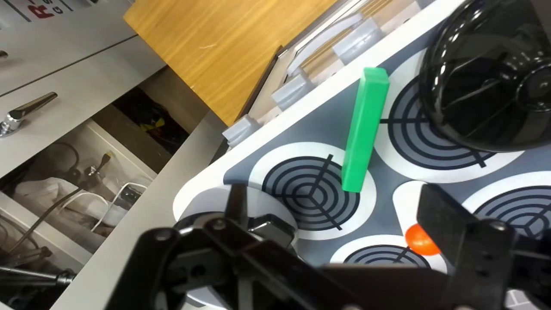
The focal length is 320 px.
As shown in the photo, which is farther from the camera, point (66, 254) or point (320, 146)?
point (66, 254)

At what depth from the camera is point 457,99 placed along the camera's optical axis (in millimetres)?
210

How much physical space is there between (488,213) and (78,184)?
0.837 meters

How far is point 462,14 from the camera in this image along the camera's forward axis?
18.8 cm

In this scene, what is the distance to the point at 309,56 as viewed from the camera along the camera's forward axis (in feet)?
1.168

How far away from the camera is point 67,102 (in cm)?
66.5

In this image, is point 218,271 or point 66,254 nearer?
point 218,271

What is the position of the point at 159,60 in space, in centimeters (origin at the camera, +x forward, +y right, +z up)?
(98.1, -36.1, 29.8)

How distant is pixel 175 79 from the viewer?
1046 millimetres

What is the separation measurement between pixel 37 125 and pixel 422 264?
675mm

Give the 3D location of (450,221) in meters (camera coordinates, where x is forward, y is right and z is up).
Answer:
(0.132, 0.073, -0.027)

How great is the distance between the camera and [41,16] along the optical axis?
88.1 centimetres

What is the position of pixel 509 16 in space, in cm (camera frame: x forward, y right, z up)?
(18.3, 13.5, 8.1)

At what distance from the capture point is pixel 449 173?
0.255 meters

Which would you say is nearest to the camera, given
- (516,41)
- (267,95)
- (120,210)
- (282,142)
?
(516,41)

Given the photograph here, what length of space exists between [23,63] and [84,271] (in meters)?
0.440

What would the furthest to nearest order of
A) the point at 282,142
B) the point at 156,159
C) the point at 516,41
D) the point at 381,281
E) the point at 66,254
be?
the point at 156,159
the point at 66,254
the point at 282,142
the point at 516,41
the point at 381,281

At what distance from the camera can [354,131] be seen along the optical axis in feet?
0.722

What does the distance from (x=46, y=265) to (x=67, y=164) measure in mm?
297

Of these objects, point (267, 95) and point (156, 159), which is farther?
point (156, 159)

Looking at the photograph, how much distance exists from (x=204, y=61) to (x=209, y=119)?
0.250 metres

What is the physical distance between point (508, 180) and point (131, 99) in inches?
40.24

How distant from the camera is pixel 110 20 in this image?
90.4 cm
